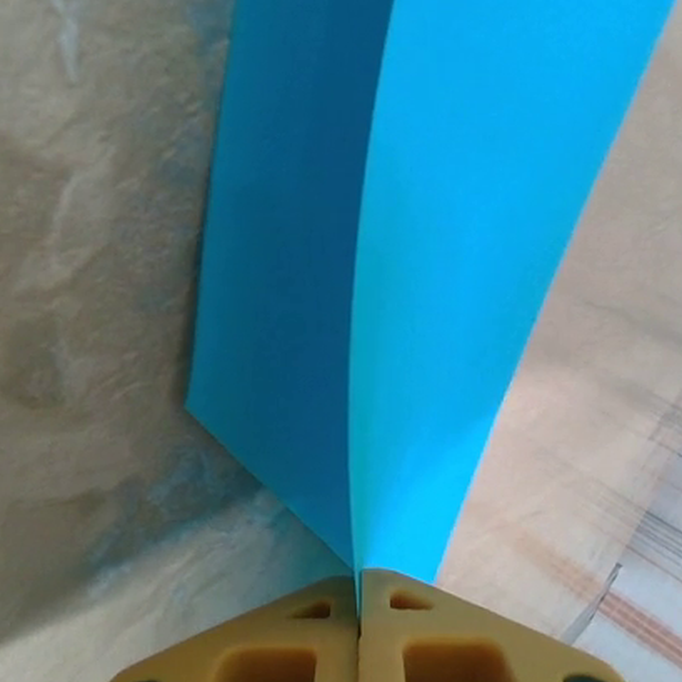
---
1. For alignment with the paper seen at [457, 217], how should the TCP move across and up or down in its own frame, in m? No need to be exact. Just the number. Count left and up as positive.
-0.02, 0.05
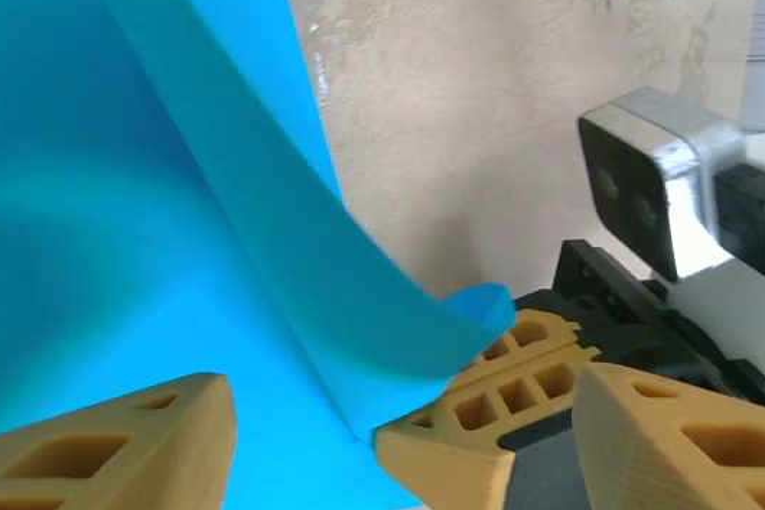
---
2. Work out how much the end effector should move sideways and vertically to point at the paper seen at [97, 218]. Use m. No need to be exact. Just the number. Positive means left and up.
0.06, 0.02
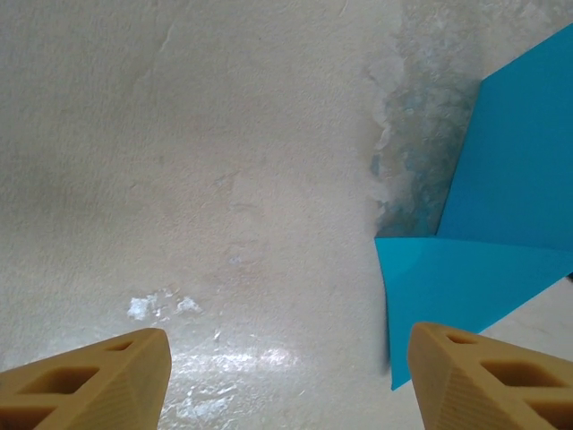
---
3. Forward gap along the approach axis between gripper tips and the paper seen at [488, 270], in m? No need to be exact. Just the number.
0.06
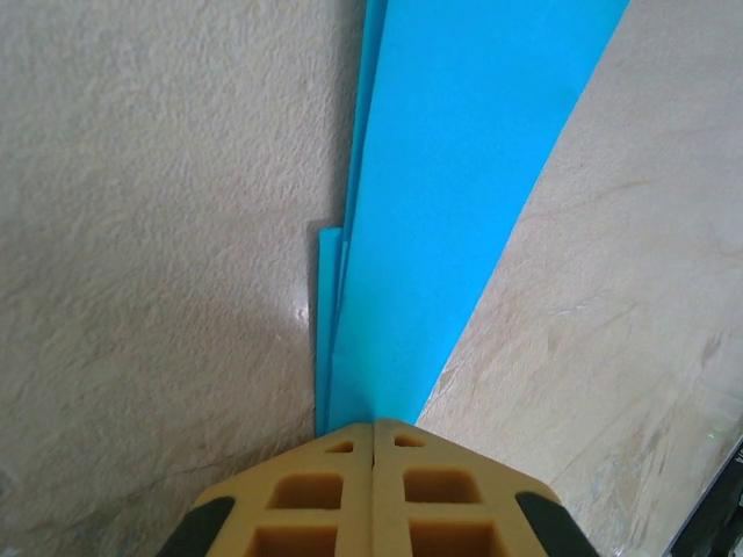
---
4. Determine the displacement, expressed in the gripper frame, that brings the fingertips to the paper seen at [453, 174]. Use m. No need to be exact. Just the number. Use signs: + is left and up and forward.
-0.02, 0.05, 0.02
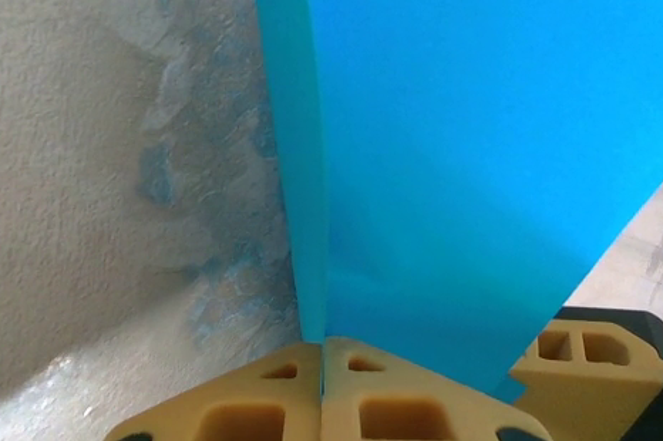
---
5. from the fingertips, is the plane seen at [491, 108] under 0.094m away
Yes.
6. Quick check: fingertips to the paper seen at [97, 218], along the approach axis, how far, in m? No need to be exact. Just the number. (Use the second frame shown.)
0.02
